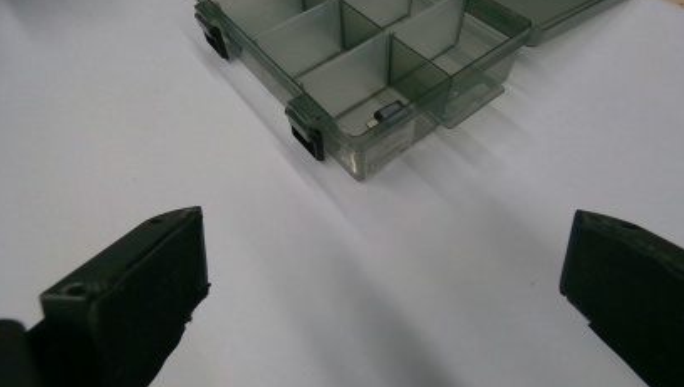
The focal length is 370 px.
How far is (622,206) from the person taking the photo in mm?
185

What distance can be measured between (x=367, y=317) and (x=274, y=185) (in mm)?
90

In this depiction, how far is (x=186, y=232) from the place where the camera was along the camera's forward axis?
8.0cm

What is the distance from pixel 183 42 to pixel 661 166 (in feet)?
1.073

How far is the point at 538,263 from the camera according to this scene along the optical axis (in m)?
0.174

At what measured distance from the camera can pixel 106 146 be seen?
0.774ft

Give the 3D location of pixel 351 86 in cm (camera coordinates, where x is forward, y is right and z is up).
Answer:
(21.6, 0.6, 6.4)

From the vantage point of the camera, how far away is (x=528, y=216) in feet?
0.612

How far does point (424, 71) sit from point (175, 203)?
0.159 metres

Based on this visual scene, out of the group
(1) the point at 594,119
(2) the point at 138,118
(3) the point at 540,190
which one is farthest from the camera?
(2) the point at 138,118

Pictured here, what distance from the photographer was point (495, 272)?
0.173 meters

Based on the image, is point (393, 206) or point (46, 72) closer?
point (393, 206)

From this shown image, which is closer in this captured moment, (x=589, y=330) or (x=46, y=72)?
(x=589, y=330)

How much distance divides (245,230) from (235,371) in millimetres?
69

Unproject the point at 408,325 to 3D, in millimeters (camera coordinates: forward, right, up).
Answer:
(165, 30, -60)

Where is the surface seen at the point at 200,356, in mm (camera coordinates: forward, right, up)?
(167, -65, -74)

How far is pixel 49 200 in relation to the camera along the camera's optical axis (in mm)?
219

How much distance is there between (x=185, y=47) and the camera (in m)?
0.280

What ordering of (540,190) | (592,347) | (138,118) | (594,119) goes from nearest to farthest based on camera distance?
1. (592,347)
2. (540,190)
3. (594,119)
4. (138,118)

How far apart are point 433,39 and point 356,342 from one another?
0.189m

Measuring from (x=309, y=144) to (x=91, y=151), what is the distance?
0.146 meters

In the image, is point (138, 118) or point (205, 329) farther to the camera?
point (138, 118)

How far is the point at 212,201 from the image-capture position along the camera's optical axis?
0.208 meters
